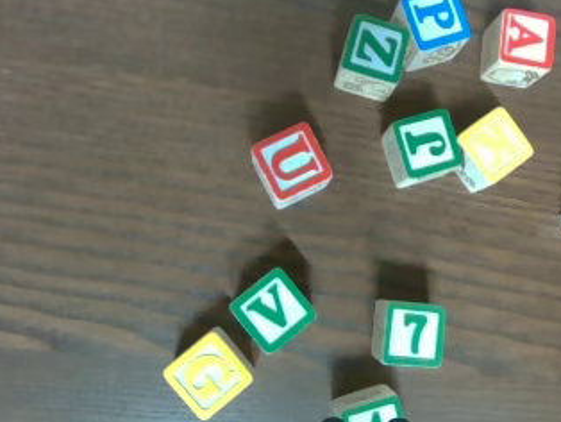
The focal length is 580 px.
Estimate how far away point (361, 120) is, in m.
0.314
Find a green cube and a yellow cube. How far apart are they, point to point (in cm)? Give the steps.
Green cube: pixel (274, 310), depth ~ 27.1 cm
Yellow cube: pixel (209, 371), depth ~ 26.5 cm
Gap in the image plane ~ 3.9 cm
Depth gap = 27.1 - 26.5 = 0.6 cm
Distance = sqrt(gap in the image plane**2 + depth gap**2) = sqrt(3.9**2 + 0.6**2) = 3.9 cm
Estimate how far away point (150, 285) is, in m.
0.292
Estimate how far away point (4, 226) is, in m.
0.283
